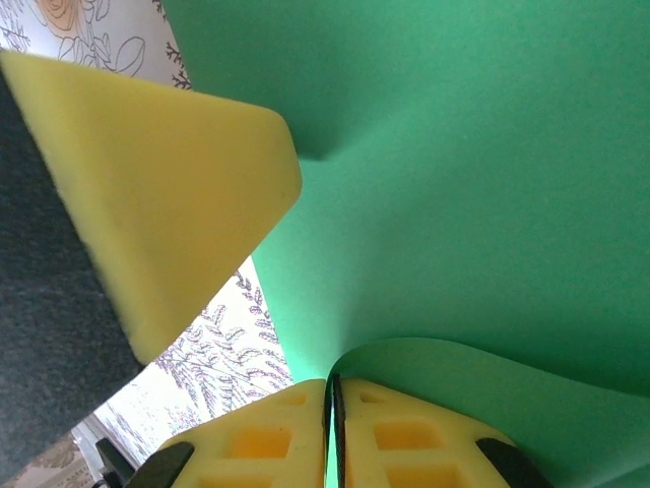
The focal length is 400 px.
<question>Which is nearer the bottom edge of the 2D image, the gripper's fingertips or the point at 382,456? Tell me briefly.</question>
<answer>The point at 382,456 is nearer the bottom of the 2D image than the gripper's fingertips.</answer>
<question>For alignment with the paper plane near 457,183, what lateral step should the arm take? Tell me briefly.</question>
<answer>About 1.8 centimetres right.</answer>
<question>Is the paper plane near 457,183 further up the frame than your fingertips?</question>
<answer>Yes.</answer>
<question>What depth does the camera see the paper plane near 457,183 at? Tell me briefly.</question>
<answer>6.0 centimetres or so.</answer>
